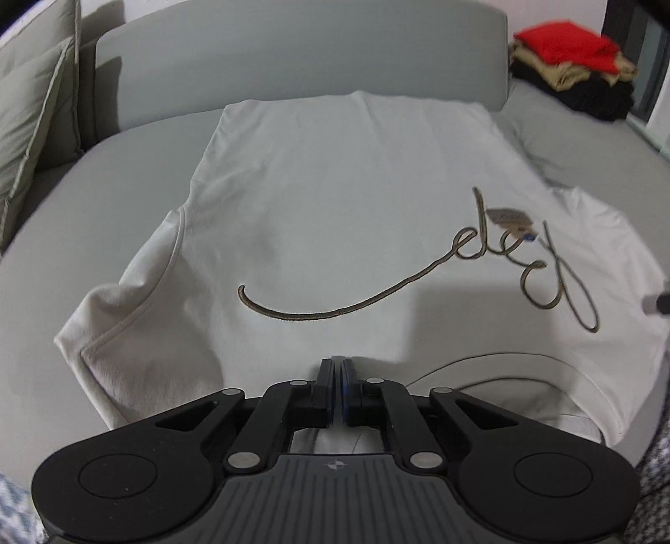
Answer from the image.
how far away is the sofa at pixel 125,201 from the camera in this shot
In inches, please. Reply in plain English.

Roughly 11.2 inches.

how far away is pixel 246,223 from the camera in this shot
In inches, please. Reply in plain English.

Roughly 9.4 inches.

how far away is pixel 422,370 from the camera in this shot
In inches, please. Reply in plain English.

Roughly 6.1 inches.

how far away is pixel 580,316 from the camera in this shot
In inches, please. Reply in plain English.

Roughly 6.8 inches.

